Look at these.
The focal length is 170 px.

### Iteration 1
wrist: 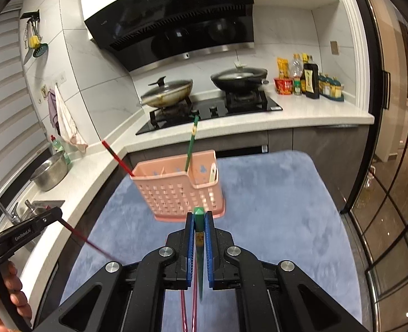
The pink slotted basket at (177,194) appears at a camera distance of 36.1 cm.
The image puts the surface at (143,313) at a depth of 3.6 cm.

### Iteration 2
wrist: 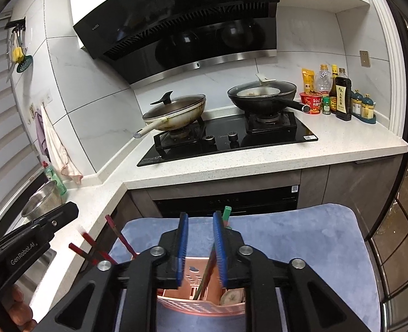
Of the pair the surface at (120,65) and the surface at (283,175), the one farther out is the surface at (120,65).
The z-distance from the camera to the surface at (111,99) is 80.3 cm.
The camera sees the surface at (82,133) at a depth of 60.4 cm.
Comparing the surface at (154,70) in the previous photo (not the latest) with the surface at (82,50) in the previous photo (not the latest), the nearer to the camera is the surface at (82,50) in the previous photo (not the latest).

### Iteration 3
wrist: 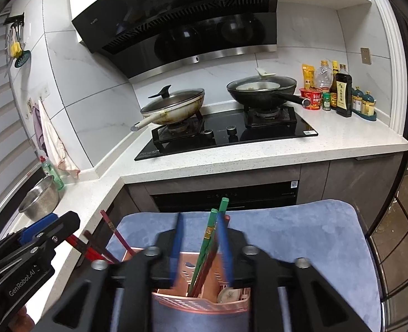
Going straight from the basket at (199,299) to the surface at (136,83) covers 111.8 cm.
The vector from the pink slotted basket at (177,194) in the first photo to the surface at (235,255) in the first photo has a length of 30.2 cm.

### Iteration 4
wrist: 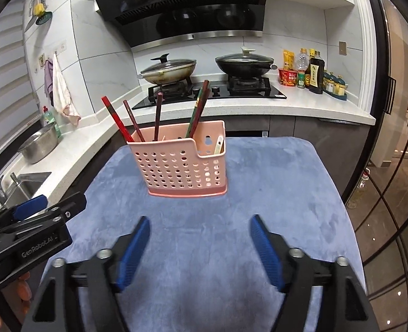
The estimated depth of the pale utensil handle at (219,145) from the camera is 35.0 cm.
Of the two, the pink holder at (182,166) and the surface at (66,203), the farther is the pink holder at (182,166).
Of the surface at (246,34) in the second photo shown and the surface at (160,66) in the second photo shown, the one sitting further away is the surface at (160,66) in the second photo shown.
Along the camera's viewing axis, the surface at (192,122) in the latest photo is 32.2 cm out.
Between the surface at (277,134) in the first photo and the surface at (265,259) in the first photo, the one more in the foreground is the surface at (265,259) in the first photo.
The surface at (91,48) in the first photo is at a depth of 67.3 cm.
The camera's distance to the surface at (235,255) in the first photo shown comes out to 6.8 cm.
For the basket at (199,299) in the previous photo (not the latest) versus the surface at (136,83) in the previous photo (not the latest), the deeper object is the surface at (136,83) in the previous photo (not the latest).
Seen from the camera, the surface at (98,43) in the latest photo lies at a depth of 63.3 cm.
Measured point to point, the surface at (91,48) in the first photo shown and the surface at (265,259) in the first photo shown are 123.0 cm apart.
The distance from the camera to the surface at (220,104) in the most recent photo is 66.8 cm.
